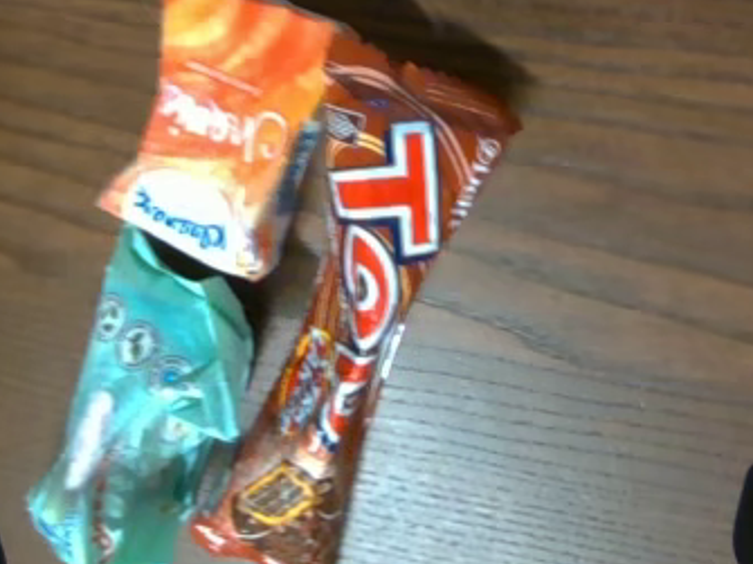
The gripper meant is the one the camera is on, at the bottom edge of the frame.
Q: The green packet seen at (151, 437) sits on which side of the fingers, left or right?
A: left
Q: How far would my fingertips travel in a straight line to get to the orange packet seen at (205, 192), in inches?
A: 4.7
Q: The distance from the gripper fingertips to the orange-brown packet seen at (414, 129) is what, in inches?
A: 4.4
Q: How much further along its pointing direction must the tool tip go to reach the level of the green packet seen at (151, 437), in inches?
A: 3.9
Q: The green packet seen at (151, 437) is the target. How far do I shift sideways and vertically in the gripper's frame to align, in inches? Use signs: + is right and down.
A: (-2.2, 2.2)
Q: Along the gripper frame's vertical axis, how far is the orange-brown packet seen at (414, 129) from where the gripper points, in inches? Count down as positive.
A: -1.2
